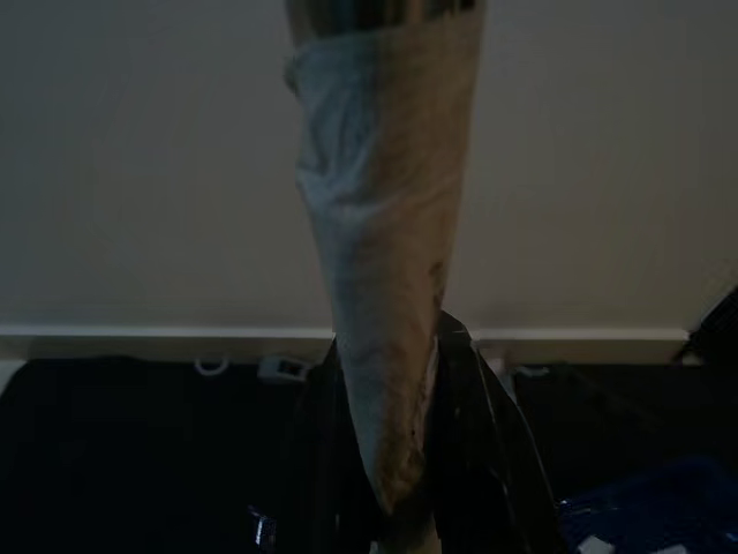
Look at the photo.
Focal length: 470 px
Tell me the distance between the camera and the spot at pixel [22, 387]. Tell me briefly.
73.9 cm from the camera.
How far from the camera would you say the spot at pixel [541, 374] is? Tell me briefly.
78.5 cm or so.
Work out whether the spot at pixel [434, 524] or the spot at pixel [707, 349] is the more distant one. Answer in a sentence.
It's the spot at pixel [707, 349].
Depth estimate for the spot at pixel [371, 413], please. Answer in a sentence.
The spot at pixel [371, 413] sits about 6.1 cm away.
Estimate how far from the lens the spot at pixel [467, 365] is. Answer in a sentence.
The spot at pixel [467, 365] sits about 7.5 cm away.
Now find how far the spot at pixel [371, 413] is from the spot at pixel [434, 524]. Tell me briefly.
Best guess: 2.5 cm.
